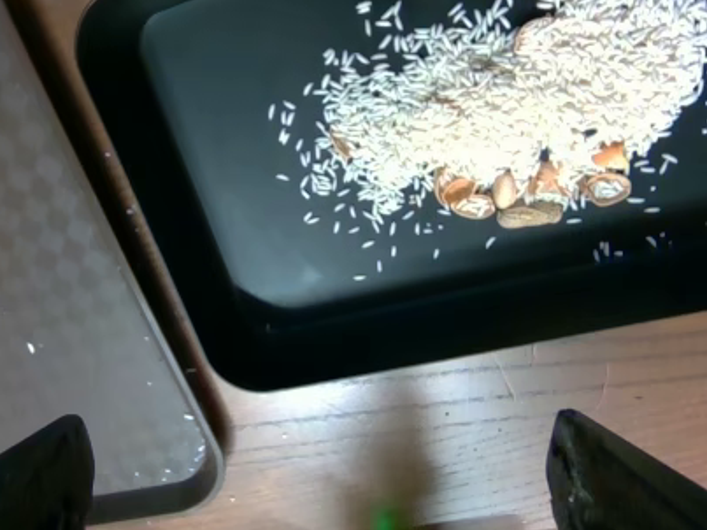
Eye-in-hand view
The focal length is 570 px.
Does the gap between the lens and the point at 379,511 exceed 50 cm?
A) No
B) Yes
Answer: A
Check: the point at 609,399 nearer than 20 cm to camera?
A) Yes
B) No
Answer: B
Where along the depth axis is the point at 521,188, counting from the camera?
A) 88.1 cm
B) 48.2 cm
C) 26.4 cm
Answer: C
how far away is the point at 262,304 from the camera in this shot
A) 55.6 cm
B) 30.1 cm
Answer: B
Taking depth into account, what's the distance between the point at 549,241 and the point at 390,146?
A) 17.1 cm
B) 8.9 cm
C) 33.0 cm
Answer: B
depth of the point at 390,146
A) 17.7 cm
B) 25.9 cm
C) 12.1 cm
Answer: B
